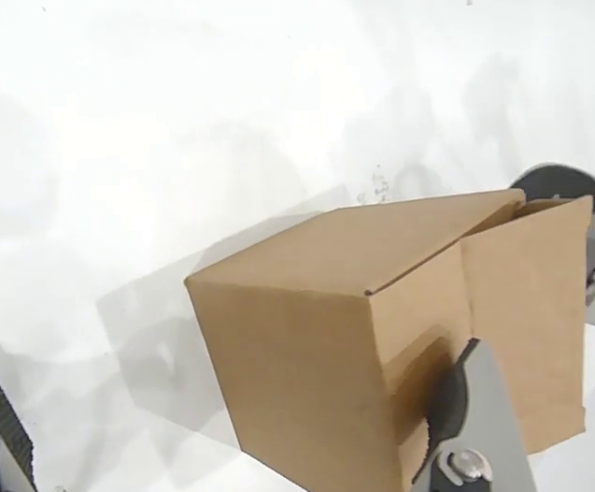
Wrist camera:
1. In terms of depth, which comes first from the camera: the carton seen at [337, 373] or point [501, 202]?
carton seen at [337, 373]
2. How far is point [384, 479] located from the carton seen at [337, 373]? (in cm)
3.1
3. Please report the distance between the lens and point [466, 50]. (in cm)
28.4
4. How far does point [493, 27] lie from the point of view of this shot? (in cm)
30.4
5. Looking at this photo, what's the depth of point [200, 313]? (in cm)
15.9
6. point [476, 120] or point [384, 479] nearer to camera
point [384, 479]
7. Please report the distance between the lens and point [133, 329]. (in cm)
14.4
